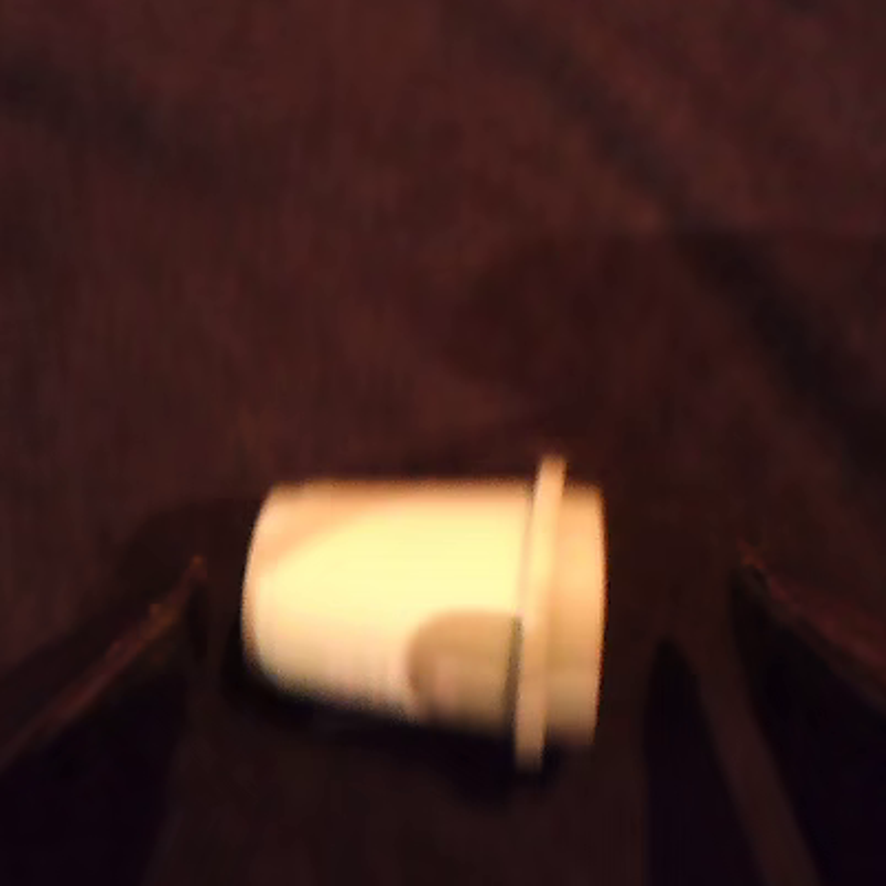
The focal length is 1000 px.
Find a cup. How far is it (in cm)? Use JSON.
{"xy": [441, 604], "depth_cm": 12.0}
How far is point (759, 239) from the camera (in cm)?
19.6
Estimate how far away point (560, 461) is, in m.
0.162
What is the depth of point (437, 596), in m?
0.121
